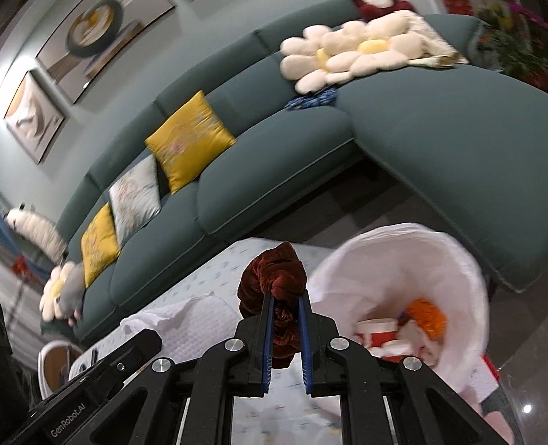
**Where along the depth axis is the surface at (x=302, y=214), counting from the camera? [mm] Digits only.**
1166

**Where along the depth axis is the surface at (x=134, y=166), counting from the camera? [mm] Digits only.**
1223

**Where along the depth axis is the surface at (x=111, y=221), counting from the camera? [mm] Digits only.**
1304

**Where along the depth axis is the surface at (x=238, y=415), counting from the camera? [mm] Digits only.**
265

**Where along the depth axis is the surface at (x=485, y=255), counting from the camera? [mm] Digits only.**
326

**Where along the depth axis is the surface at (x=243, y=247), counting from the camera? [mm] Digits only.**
519

